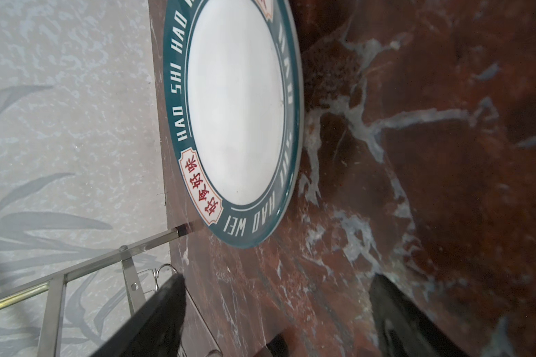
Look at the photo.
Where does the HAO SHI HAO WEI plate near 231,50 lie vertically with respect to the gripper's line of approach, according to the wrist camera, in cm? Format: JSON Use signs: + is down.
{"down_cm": -7}
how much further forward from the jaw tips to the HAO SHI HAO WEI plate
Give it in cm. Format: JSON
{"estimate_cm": 12}
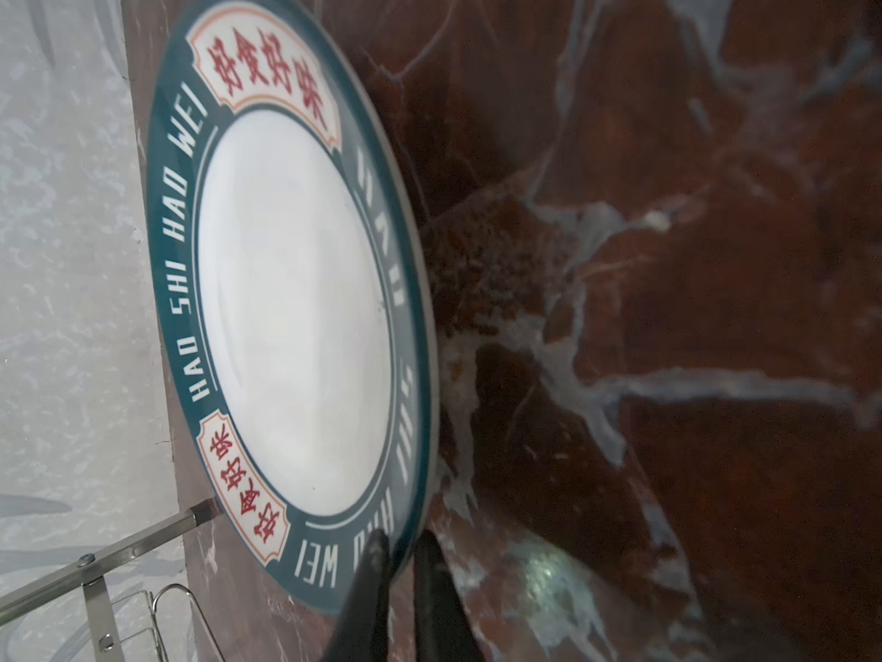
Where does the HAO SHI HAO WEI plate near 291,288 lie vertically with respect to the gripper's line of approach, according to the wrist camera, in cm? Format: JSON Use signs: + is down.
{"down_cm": -4}
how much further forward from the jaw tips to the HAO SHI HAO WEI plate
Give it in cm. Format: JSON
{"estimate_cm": 7}
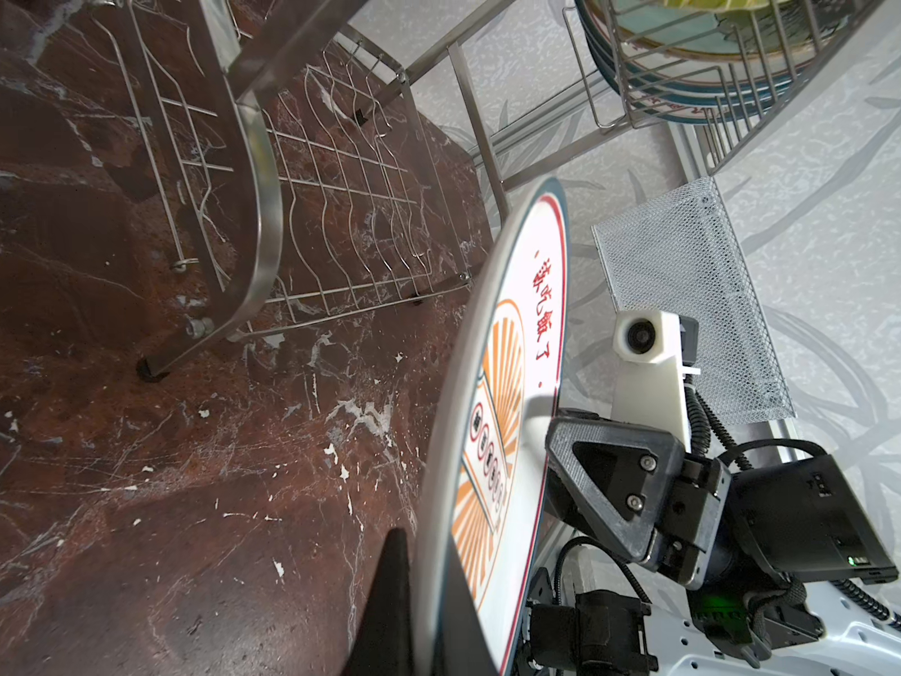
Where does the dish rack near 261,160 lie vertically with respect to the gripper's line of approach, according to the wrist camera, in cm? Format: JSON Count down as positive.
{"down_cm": -8}
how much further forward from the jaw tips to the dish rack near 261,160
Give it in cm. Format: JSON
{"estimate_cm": 10}
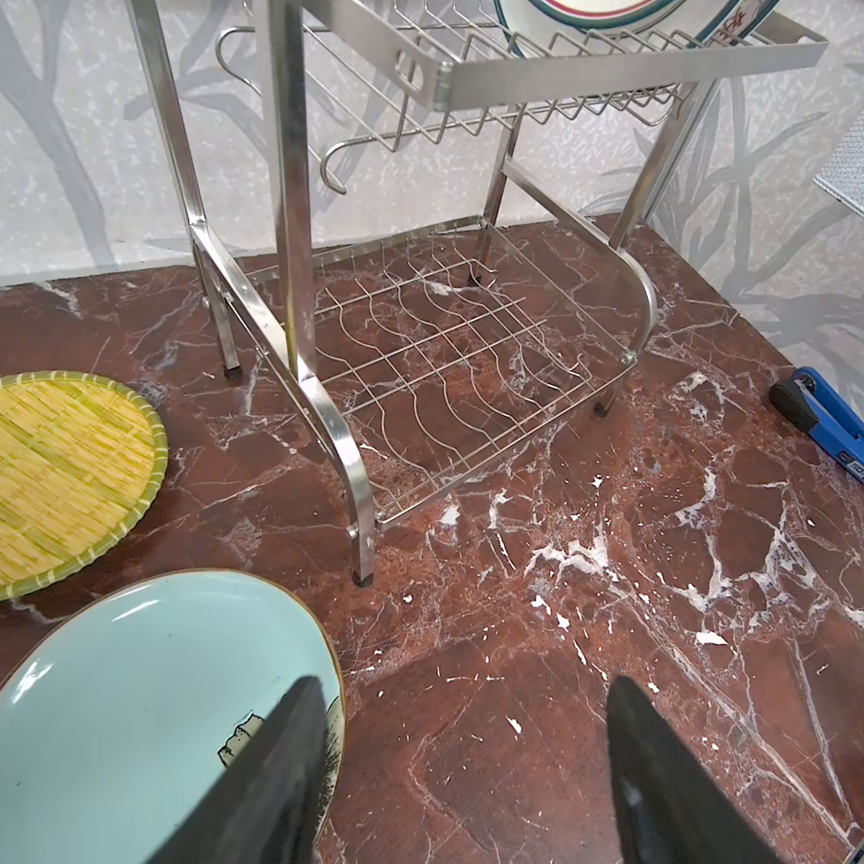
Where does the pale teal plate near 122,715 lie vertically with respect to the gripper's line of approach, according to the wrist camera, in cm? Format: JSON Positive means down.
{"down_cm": 19}
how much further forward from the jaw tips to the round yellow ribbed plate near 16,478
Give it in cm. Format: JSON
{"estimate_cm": 25}
